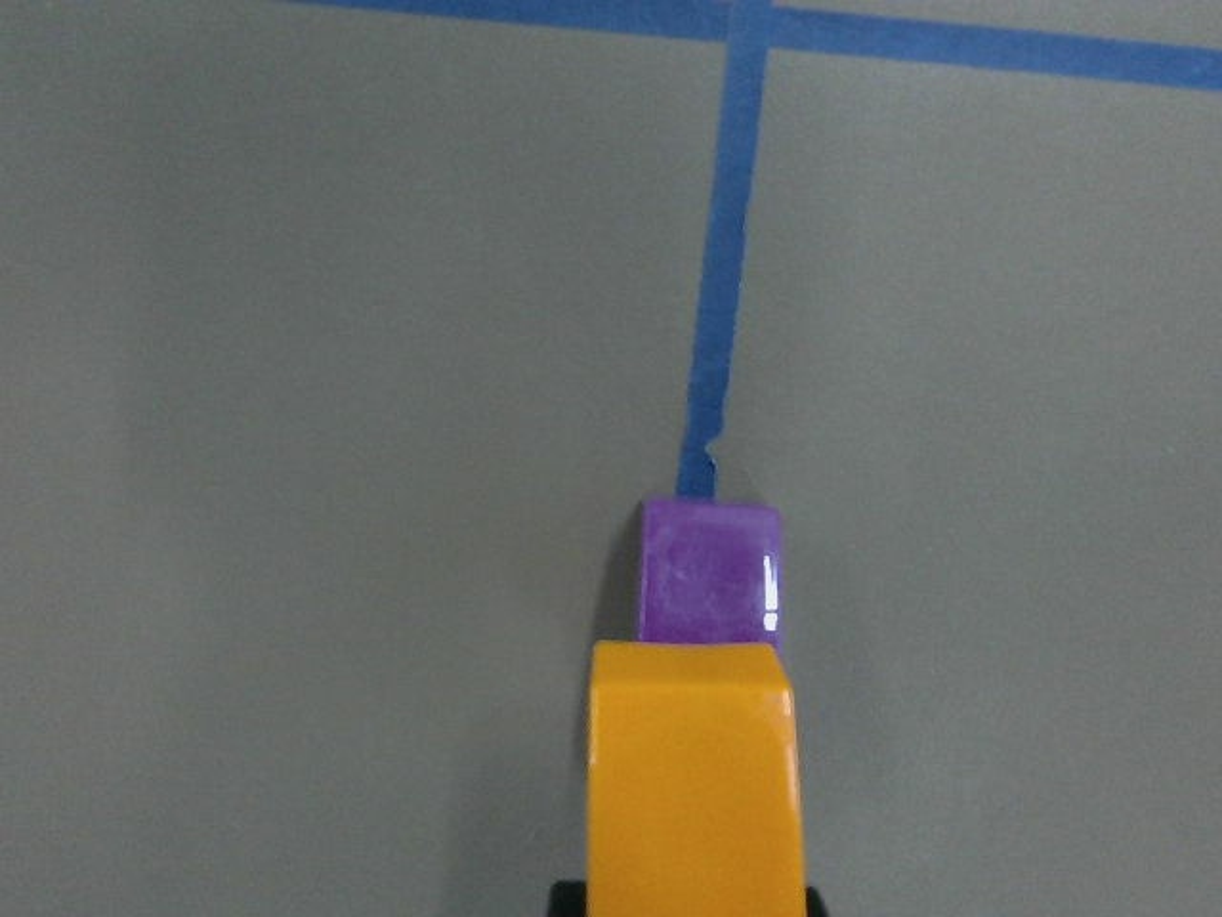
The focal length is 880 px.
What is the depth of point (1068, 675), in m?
0.221
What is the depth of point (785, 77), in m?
0.216
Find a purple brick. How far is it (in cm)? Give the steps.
Pixel: (711, 554)
Edge pixels: (643, 570), (780, 573)
Size in pixels = √((780 − 643)² + (573 − 570)²) = 137 px
True size ≈ 3.1 cm
Depth = focal length × true size / size in pixels = 880 × 3.1 / 137 = 19.9 cm
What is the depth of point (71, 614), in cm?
22.4
